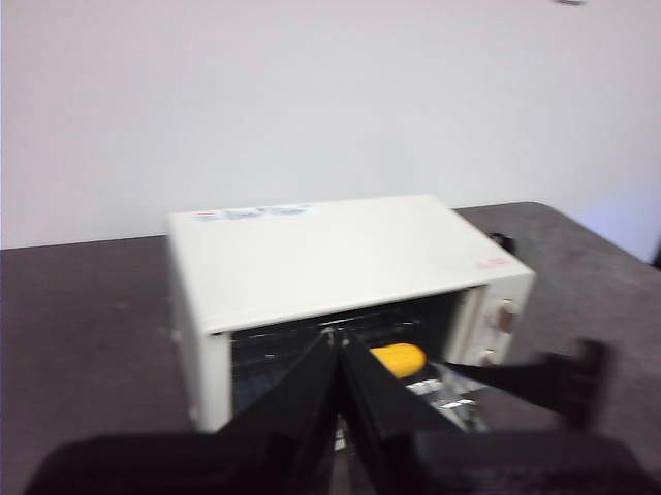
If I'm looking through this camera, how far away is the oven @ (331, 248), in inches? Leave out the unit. 20.0
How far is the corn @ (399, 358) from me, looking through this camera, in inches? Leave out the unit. 20.6
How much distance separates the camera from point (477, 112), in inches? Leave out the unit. 40.4
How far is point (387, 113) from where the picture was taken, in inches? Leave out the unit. 37.0
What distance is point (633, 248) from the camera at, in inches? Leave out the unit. 62.1
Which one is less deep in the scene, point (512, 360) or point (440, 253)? point (440, 253)
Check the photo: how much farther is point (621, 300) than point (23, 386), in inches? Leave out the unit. 12.7
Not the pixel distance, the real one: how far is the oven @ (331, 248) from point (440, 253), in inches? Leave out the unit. 4.8
